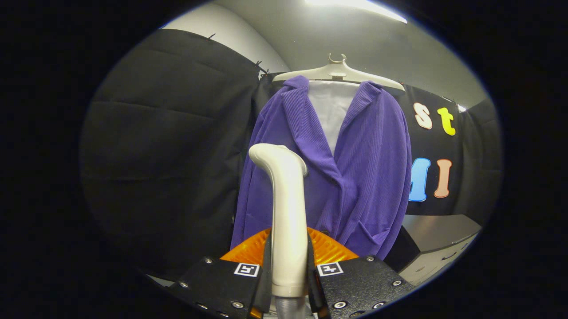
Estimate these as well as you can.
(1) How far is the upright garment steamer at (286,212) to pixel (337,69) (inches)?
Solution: 16.7
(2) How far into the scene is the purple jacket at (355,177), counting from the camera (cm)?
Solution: 24.1
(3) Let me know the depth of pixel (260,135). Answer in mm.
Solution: 321
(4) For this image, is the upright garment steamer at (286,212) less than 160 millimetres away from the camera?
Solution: Yes
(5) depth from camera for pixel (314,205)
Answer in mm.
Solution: 261
